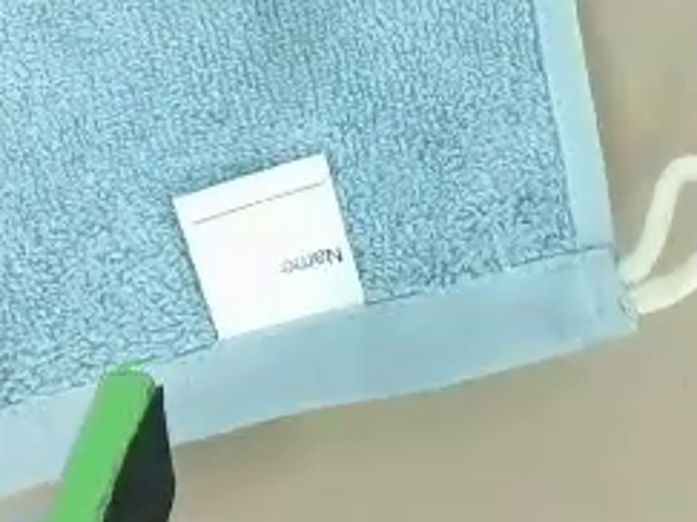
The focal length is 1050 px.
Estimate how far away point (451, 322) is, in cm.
22.1
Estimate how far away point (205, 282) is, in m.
0.21
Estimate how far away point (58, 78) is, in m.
0.19
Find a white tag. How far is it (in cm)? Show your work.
Position in the image: (265, 233)
Opposite edges: (195, 269), (341, 229)
Apparent size = sqrt((341 - 195)^2 + (269 - 229)^2) = 151 px
Actual size ≈ 3.1 cm
Depth = focal length * actual size / apparent size = 1050 * 3.1 / 151 = 21.6 cm
